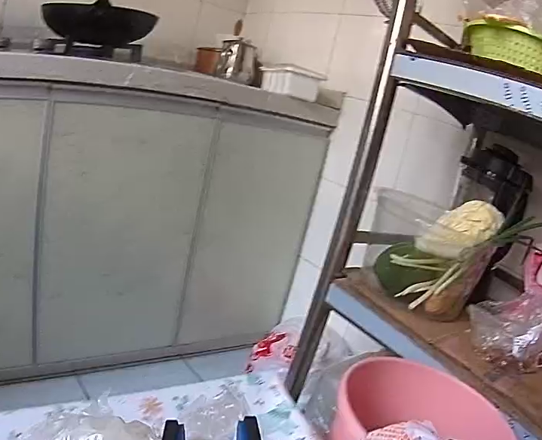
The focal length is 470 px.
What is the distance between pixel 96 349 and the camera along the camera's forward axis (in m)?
1.086

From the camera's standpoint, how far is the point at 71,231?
949mm

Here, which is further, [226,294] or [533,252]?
[226,294]

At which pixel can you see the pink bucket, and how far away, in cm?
[411, 401], 53.5 cm

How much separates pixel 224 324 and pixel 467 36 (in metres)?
1.009

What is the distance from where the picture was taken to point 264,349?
1135 mm

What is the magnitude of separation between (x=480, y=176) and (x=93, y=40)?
0.937 metres

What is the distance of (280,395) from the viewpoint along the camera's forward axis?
452 millimetres

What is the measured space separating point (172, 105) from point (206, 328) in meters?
0.639

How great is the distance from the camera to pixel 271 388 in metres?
0.461

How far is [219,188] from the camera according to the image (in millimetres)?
1158

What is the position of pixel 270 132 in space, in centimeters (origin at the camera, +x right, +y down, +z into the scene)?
(0.1, -22.7, 119.4)

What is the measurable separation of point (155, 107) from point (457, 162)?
2.264ft

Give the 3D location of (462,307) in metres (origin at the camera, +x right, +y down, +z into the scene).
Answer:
(0.321, 0.131, 0.717)

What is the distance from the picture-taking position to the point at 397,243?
0.710 metres

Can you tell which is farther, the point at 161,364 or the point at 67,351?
the point at 161,364

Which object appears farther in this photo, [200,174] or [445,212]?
[200,174]

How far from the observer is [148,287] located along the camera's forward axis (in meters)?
1.125

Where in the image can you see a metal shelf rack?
(366, 145)
